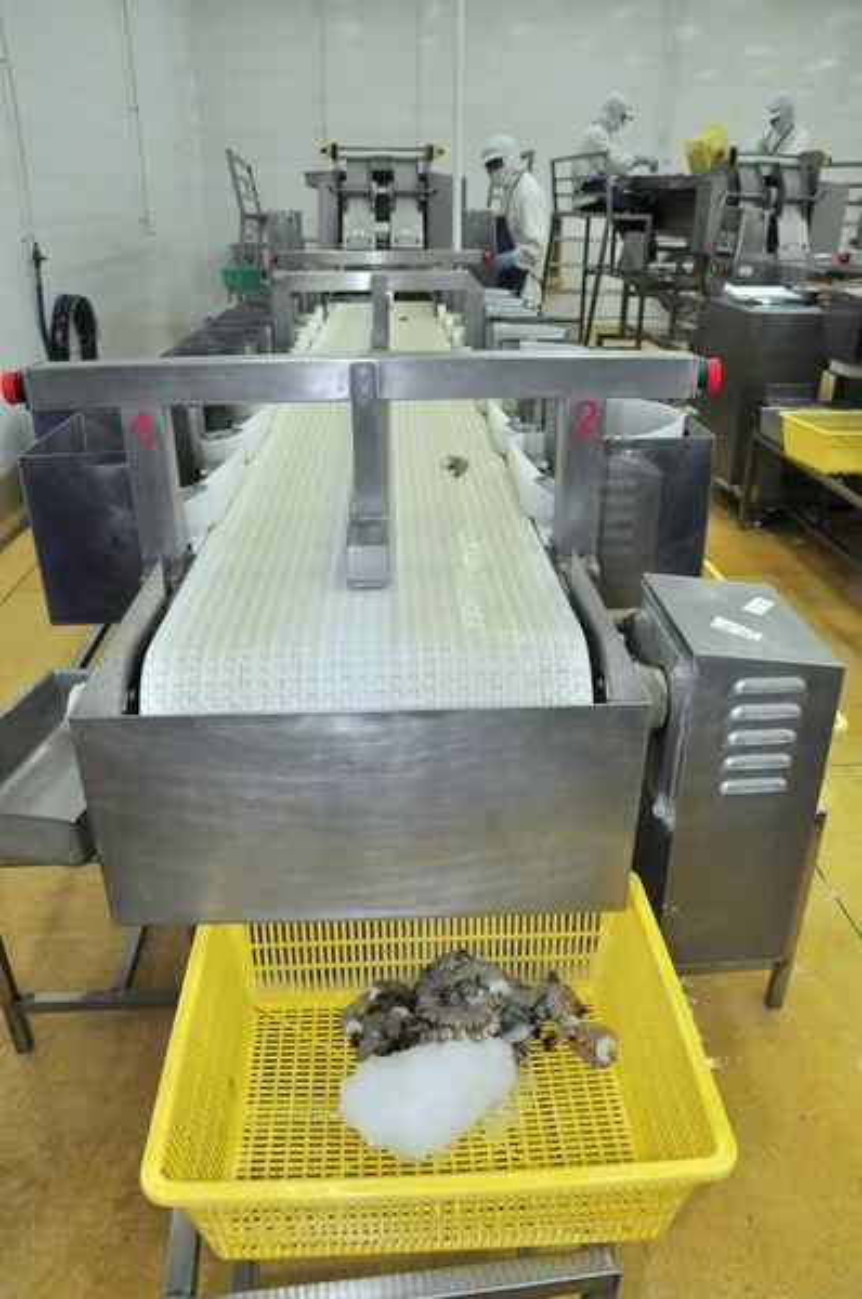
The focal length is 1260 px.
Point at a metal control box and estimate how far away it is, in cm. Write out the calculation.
Position in the image: (733, 767)
Endpoints: (728, 962), (733, 585)
Size in the image = sqrt((733 - 728)**2 + (962 - 585)**2) = 377 px
True size ~ 46.6 cm
Depth = focal length * true size / size in the image = 1260 * 46.6 / 377 = 155.7 cm
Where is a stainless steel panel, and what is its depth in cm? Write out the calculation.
Position in the image: (362, 802)
Endpoints: (89, 802), (635, 797)
Size in the image = sqrt((635 - 89)**2 + (802 - 797)**2) = 546 px
True size ~ 55.3 cm
Depth = focal length * true size / size in the image = 1260 * 55.3 / 546 = 127.6 cm
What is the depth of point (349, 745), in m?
1.243
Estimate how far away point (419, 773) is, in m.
1.263
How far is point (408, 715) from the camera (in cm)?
123.0
